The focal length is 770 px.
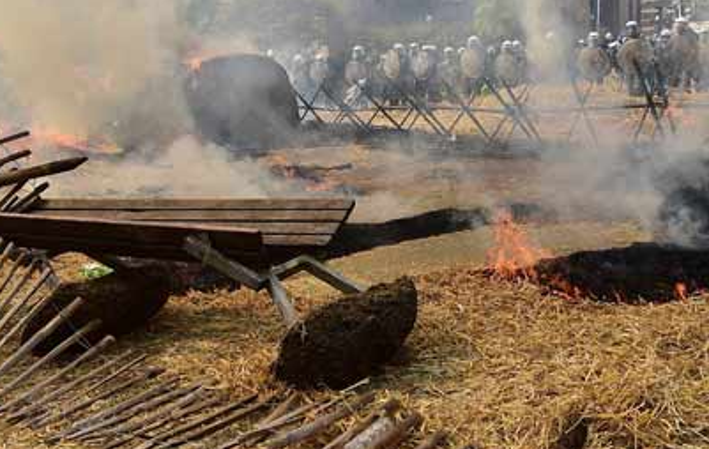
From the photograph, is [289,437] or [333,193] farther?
[333,193]

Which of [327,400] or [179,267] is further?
[179,267]

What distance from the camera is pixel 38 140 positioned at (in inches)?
558

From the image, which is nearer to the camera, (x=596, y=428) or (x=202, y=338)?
(x=596, y=428)

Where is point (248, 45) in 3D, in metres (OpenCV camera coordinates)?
(-4.05, -7.17, 30.43)

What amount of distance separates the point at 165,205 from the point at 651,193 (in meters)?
5.43

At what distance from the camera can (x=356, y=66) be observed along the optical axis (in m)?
17.9

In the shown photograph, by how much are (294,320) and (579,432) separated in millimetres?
1592

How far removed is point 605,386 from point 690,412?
42 centimetres

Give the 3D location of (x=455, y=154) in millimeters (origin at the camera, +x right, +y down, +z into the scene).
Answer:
(1718, -1191, 12602)

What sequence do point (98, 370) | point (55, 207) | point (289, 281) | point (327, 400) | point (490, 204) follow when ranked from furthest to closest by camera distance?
point (490, 204), point (289, 281), point (55, 207), point (98, 370), point (327, 400)

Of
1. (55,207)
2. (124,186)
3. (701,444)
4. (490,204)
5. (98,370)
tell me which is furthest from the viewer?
(124,186)

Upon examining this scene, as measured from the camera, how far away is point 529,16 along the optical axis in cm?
3817

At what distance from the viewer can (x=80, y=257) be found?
7.55 meters

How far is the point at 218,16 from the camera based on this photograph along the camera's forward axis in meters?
39.4

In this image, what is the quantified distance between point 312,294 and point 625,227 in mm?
3100

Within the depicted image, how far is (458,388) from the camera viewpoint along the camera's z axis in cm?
405

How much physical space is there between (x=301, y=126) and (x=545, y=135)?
17.6 feet

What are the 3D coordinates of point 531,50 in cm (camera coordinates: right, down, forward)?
(715, -702, 2960)

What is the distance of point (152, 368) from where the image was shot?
458 centimetres

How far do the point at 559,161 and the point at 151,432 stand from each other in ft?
27.9

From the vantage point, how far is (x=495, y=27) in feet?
121

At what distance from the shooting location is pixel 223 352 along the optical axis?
482cm
